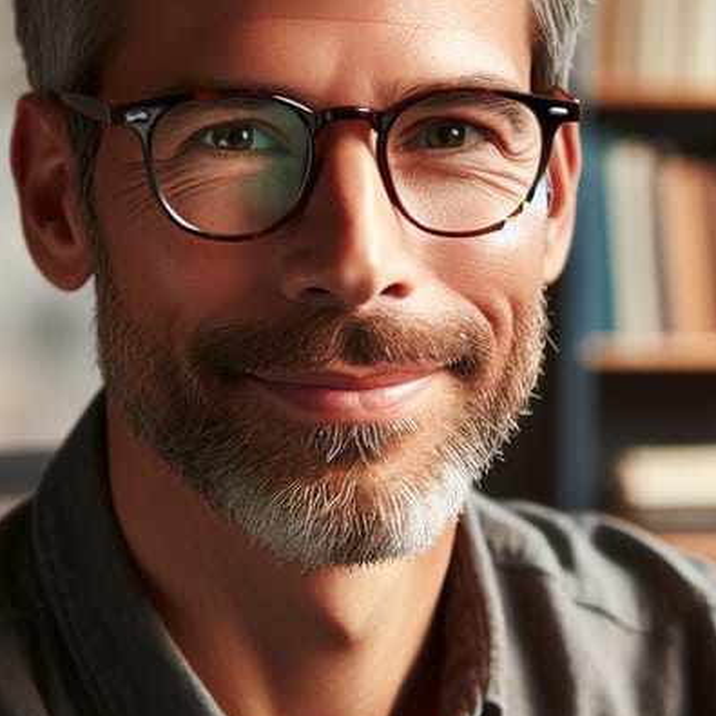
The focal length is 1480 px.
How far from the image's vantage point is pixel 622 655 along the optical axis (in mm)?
1151

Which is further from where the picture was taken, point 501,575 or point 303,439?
point 501,575

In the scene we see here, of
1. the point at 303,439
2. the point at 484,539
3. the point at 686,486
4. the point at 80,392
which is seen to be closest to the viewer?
the point at 303,439

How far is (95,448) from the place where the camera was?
108 centimetres

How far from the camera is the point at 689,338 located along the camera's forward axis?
113 inches

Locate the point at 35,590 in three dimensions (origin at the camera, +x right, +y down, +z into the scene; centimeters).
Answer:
(-22, 16, 102)

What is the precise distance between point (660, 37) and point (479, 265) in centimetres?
197

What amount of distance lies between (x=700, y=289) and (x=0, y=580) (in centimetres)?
208

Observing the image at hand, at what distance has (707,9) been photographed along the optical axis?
9.11ft

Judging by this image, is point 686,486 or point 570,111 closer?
point 570,111

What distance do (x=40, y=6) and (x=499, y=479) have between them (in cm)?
233

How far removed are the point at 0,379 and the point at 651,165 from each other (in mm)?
1473

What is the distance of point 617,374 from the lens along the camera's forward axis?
3316mm

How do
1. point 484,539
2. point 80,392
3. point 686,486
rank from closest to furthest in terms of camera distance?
point 484,539 → point 686,486 → point 80,392

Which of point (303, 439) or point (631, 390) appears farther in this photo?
point (631, 390)

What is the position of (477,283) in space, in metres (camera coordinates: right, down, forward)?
(0.08, -0.05, 0.98)

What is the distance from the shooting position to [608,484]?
299 centimetres

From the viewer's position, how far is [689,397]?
10.8 ft

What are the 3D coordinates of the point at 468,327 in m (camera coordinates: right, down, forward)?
(0.07, -0.02, 0.98)

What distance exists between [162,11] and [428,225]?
22 cm

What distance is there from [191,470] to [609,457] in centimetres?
244

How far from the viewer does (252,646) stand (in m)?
1.03

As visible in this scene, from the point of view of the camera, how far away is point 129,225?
0.99m
